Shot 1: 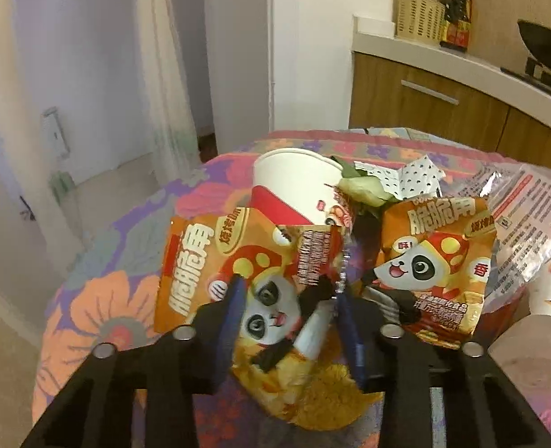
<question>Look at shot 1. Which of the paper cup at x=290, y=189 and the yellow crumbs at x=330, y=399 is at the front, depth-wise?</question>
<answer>yellow crumbs</answer>
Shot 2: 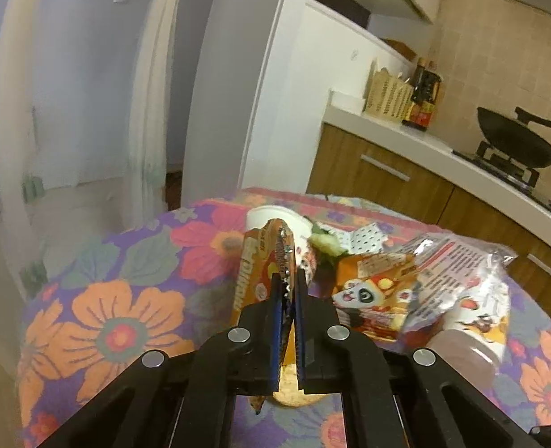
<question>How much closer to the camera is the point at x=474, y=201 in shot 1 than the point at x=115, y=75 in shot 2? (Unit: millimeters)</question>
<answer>1228</answer>
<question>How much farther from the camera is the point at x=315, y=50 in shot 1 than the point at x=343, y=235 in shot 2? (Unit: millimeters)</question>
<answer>184</answer>
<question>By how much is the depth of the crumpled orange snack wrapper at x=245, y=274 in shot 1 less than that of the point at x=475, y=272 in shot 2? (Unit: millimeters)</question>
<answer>69</answer>
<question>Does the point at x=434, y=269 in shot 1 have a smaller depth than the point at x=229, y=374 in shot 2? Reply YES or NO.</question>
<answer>NO.</answer>
